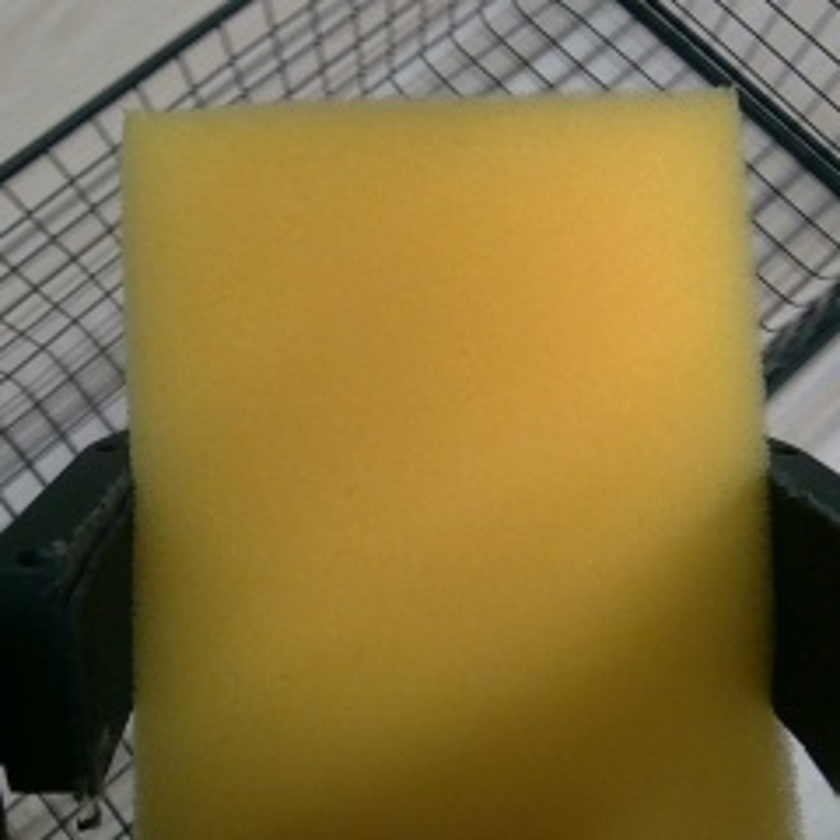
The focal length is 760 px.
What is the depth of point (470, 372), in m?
0.072
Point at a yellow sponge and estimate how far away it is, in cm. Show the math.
Position in the image: (446, 404)
Edges: (137, 479), (763, 464)
Apparent size = √((763 − 137)² + (479 − 464)²) = 626 px
True size ≈ 6.1 cm
Depth = focal length × true size ÷ apparent size = 760 × 6.1 ÷ 626 = 7.4 cm
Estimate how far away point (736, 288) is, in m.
0.073
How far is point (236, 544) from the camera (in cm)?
7.2
